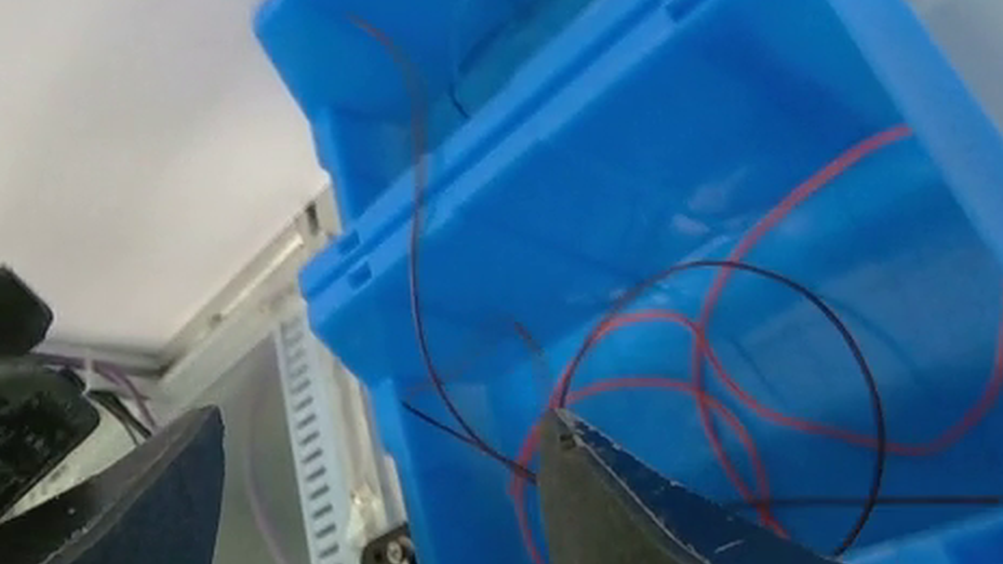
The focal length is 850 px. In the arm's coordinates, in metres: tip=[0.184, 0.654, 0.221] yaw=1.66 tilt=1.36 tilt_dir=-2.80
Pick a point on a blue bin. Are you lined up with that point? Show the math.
Blue bin: at (753, 46)
Going straight down, the gripper lands at: (822, 515)
Gap right in the picture ≈ 0.038 m, ignoring height (the point only appears left of the landing spot because of the viewpoint)
Gap up in the picture ≈ 0.111 m
Picture right, in the arm's axes = (cos(yaw), sin(yaw)) = (cos(1.66), sin(1.66)) = (-0.089, 0.996)
Picture up, in the arm's axes = (-sin(yaw), cos(yaw)) = (-0.996, -0.089)
Move = gap right × picture right + gap up × picture up = 0.038 × (-0.089, 0.996) + 0.111 × (-0.996, -0.089) = (-0.114, 0.028) m
New position = tip + move = (0.184, 0.654) + (-0.114, 0.028) = (0.070, 0.682) m
Distance to move = √((-0.114)² + 0.028²) = 0.117 m
Lined up (within 0.02 m)? 0.117 ≥ 0.02, so no
